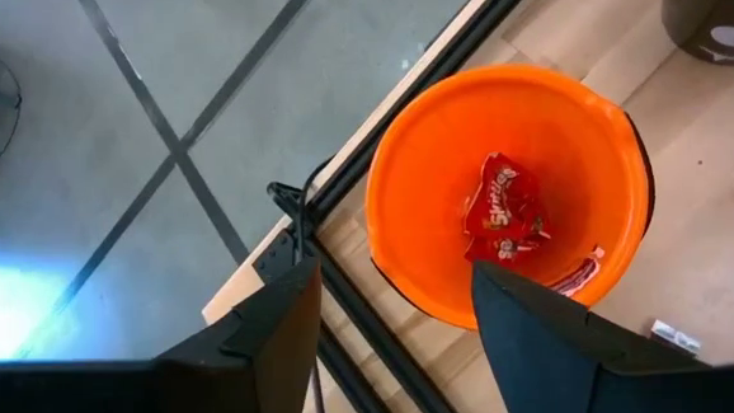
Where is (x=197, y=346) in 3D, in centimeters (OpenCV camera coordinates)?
(-2.6, 2.1, 6.1)

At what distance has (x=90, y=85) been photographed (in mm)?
2113

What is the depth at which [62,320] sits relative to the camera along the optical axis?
2.033m

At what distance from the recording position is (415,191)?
326 millimetres

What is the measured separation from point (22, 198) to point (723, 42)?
3.017 metres

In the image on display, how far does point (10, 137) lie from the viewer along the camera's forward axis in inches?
95.57

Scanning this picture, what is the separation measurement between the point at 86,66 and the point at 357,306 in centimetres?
243.3

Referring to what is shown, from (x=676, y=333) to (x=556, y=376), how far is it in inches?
12.44

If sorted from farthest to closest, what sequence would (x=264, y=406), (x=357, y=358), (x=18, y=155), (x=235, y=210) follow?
(x=18, y=155), (x=235, y=210), (x=357, y=358), (x=264, y=406)

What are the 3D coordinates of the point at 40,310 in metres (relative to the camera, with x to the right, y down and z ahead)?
(-1.735, 0.553, 2.133)

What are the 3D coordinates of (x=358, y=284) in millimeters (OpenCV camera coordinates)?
(-9, 81, 432)

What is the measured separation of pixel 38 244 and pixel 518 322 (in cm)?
280.0

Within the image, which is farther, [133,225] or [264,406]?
[133,225]

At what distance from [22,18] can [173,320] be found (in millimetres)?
2240

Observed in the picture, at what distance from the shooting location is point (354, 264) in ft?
1.430

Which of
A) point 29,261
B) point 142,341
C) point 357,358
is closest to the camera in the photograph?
point 357,358

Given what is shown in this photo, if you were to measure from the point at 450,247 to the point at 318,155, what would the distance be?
1135 mm

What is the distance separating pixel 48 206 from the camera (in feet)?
7.174

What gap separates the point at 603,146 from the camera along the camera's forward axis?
244 mm

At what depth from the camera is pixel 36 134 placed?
2.308 meters

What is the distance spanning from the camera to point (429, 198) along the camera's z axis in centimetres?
34.6

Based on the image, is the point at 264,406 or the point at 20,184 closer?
the point at 264,406

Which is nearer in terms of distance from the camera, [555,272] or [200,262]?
[555,272]
